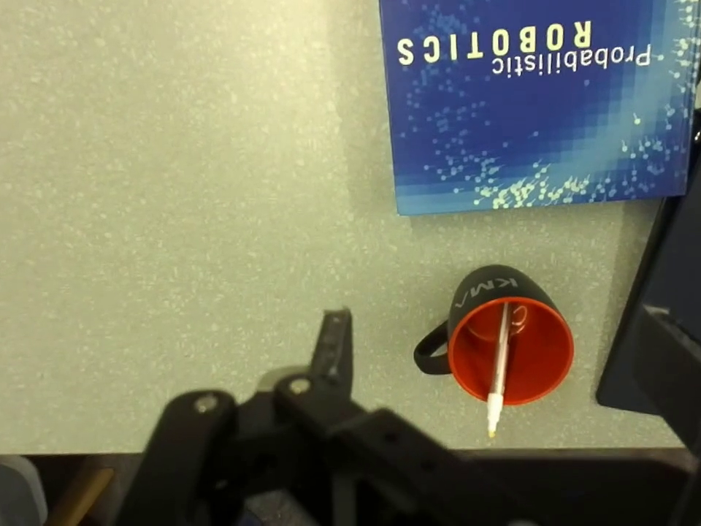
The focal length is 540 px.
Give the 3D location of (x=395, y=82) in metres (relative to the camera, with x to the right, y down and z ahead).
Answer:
(0.031, -0.124, 0.367)

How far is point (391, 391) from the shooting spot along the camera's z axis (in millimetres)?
498

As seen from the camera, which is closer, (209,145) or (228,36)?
(228,36)

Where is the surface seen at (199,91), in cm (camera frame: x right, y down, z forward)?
(-11.5, -13.2, 42.2)

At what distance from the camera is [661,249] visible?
0.40 metres

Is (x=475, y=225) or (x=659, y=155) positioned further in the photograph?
(x=475, y=225)

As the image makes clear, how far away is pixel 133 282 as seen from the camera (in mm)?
490

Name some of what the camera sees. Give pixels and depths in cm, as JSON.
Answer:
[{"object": "light grey pen", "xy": [501, 349], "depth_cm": 40.6}]

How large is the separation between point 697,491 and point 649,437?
0.49 meters

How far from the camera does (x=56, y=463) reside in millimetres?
1441

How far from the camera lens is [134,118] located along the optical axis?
43.6 cm

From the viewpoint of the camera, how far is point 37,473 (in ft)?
4.28

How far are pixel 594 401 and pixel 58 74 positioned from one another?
52.6 centimetres

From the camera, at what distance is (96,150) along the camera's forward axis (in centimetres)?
45.0

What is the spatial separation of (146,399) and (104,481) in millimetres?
1157

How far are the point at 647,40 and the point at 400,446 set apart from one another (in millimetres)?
356

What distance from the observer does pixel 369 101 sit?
0.41 m

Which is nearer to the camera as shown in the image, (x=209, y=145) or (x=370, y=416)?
(x=370, y=416)
